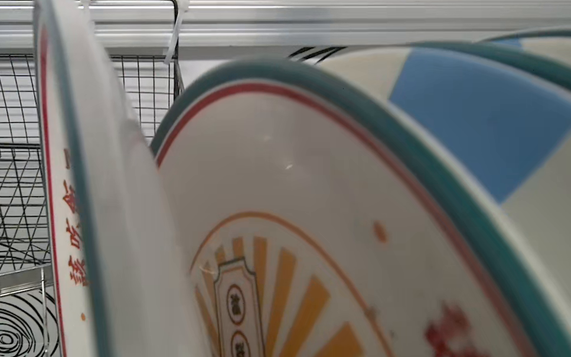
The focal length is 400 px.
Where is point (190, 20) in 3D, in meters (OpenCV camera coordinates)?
(-0.080, -0.120, 0.330)

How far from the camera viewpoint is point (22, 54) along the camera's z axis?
296 millimetres

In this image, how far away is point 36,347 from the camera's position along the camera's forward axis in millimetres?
479

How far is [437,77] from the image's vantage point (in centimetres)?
9.2

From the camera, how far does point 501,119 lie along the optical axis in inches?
3.19

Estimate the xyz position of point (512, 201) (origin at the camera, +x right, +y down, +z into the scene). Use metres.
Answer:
(0.037, 0.004, 0.079)

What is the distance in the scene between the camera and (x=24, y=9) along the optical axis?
0.913ft

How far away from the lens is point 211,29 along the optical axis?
1.124 feet

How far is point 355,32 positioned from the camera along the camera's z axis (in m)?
0.39

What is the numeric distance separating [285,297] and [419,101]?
49 millimetres

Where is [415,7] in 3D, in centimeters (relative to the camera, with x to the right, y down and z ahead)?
(10.4, -13.5, 39.7)

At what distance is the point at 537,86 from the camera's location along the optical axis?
0.08m

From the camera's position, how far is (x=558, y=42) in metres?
0.13
